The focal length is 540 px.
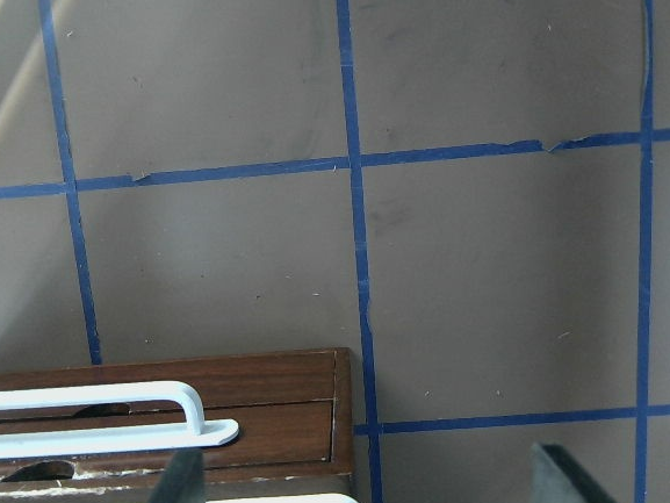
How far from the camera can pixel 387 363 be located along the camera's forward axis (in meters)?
0.472

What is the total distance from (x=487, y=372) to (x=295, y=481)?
25.4 centimetres

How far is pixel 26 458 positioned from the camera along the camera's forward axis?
1.006ft

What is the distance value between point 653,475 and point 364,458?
259 millimetres

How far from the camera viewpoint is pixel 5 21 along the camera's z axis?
1.430 feet

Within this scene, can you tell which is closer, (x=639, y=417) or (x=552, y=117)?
(x=552, y=117)

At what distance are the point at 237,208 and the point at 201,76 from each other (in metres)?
0.111

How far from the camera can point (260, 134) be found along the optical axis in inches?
17.55

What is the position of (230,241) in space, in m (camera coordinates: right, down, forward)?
(-0.089, -0.009, 0.459)

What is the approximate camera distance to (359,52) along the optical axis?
17.13 inches

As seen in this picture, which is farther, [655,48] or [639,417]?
[639,417]

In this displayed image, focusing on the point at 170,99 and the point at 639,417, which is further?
the point at 639,417

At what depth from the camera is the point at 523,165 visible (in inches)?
17.54

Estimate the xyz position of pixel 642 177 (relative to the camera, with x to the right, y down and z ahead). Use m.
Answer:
(0.250, -0.060, 0.445)

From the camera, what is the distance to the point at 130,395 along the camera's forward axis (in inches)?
13.55

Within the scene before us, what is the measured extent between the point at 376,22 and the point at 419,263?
0.646 feet

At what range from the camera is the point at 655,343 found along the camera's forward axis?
18.30 inches

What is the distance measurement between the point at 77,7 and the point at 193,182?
16.6 centimetres

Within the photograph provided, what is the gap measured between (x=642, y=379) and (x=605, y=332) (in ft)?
0.179

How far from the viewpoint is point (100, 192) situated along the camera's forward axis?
1.493 ft

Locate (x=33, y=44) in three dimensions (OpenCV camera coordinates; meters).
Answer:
(-0.247, -0.169, 0.438)
